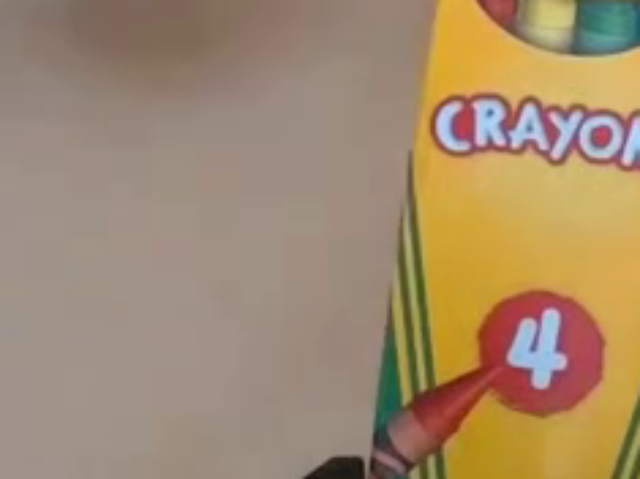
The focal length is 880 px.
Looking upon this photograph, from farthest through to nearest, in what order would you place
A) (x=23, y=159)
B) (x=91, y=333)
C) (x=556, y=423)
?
(x=23, y=159), (x=91, y=333), (x=556, y=423)

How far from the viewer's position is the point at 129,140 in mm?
262

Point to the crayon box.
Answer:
[548,284]

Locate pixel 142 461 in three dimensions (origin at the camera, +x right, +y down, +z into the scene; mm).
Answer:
(-41, 52, 209)

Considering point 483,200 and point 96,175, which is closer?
point 483,200

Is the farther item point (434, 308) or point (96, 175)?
point (96, 175)

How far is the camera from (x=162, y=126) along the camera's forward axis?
269mm

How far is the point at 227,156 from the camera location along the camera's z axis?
27.3 cm

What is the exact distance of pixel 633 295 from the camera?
101 millimetres

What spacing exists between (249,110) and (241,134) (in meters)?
0.01

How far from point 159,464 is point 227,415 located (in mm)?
22

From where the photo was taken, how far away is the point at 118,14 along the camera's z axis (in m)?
0.29

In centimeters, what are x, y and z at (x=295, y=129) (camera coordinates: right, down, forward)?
(-0.7, -3.4, 28.9)

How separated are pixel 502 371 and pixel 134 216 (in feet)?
0.54

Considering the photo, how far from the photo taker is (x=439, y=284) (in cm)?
10.5

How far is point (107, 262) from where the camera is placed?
0.24m

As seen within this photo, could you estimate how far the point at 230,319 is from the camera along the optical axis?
24.0 centimetres

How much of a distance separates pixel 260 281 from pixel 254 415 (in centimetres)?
4.1
